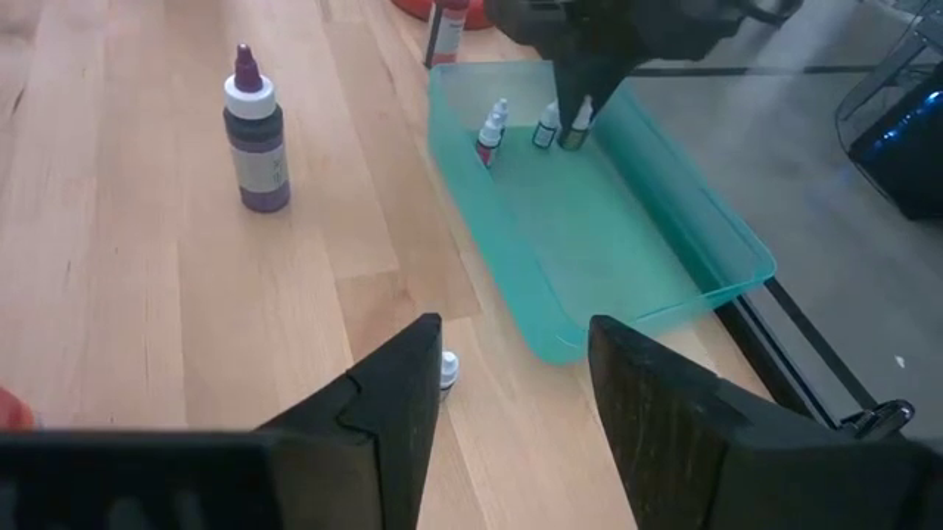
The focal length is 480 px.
To align with the gripper, the teal tray seen at (607,234) must be shifted in the image frame to the left.
The side of the image the purple bottle seen at (254,111) must move toward to reach the small white-capped bottle seen at (489,134) is the right.
Pushing the purple bottle seen at (254,111) to the teal tray seen at (607,234) moves it, in depth from the camera, farther
